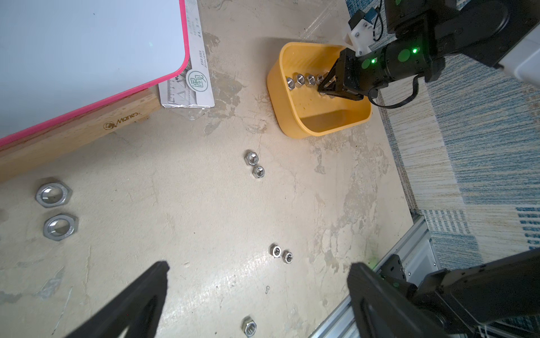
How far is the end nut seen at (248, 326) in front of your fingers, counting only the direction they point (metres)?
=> about 0.084 m
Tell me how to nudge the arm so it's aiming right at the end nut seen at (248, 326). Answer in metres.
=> left by 0.021 m and down by 0.234 m
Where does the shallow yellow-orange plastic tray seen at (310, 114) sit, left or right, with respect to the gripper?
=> right
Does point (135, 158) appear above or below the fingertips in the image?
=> above
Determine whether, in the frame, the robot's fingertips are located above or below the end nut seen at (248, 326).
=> above
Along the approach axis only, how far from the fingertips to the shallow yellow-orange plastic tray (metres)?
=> about 0.350 m
